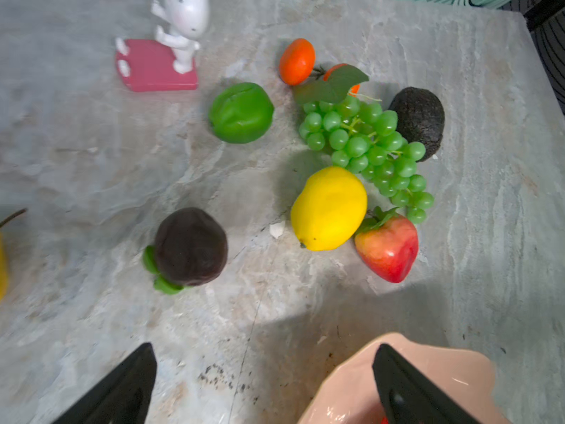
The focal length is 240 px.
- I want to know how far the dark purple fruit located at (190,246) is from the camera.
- Somewhere near 167mm.
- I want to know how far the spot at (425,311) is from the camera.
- Somewhere near 284mm.
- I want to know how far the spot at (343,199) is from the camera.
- Somewhere near 217mm.
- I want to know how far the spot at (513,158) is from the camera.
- Somewhere near 393mm.
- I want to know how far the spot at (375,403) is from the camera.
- Somewhere near 228mm.
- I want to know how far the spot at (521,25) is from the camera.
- Somewhere near 483mm.
